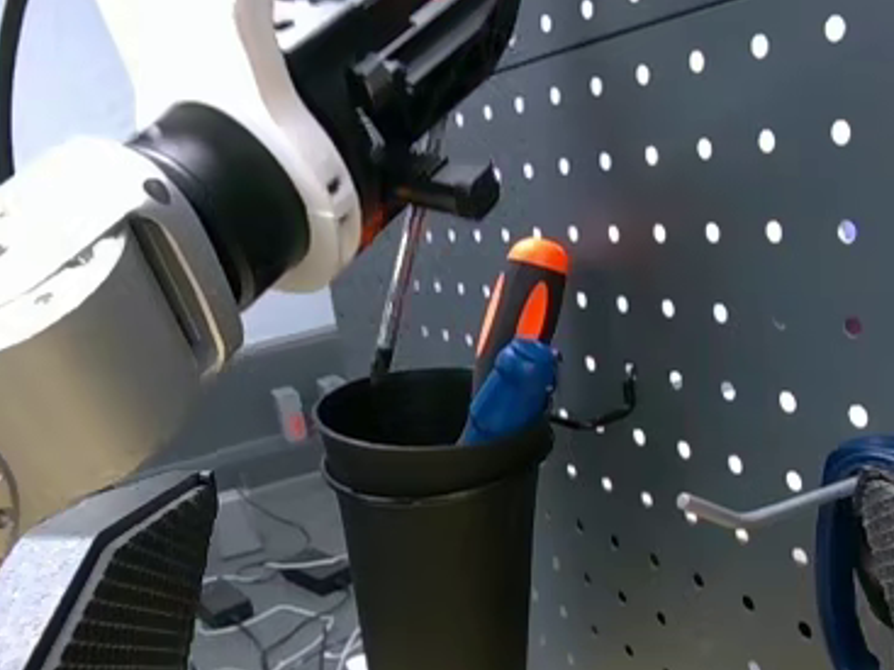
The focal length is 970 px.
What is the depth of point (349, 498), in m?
0.303
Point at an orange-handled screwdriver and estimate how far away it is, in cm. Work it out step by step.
Position in the image: (529, 291)
Edge pixels: (488, 309), (556, 328)
Apparent span = √((556 − 488)² + (328 − 309)²) = 71 px
True span ≈ 2.2 cm
Depth = focal length × true span / apparent span = 970 × 2.2 / 71 = 30.1 cm
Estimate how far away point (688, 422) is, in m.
0.301
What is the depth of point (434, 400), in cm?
34.4
